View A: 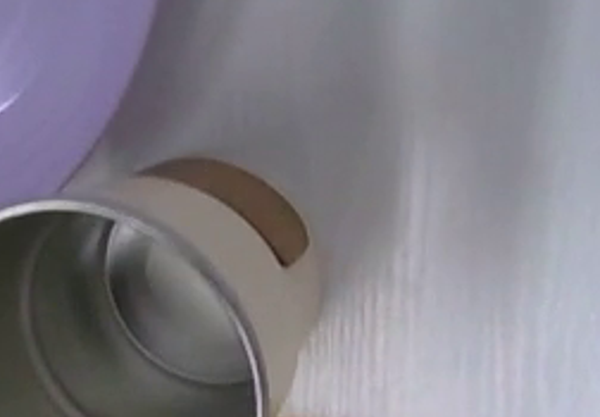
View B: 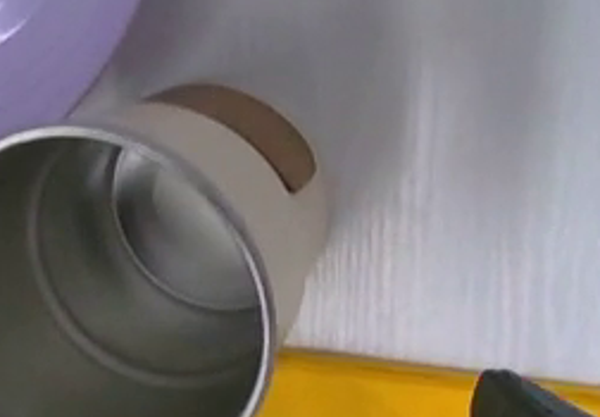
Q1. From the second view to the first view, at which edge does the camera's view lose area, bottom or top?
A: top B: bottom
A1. B

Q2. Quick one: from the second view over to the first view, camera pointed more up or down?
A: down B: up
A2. B

